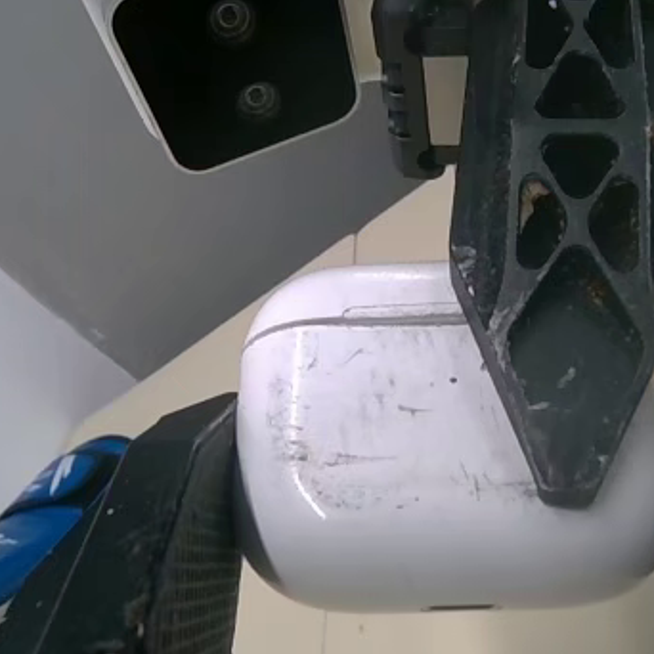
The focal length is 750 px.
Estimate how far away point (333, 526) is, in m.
0.080
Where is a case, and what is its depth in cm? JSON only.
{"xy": [368, 454], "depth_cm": 8.3}
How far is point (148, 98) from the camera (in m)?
0.140
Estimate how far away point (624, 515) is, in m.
0.079
